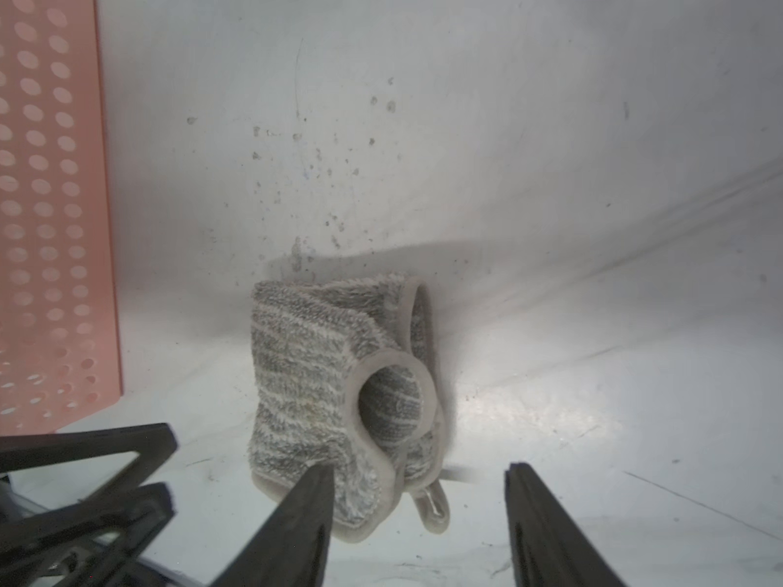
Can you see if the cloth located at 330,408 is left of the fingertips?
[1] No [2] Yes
2

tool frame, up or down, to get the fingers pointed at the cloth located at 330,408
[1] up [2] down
2

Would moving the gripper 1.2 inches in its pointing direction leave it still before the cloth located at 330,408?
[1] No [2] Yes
2

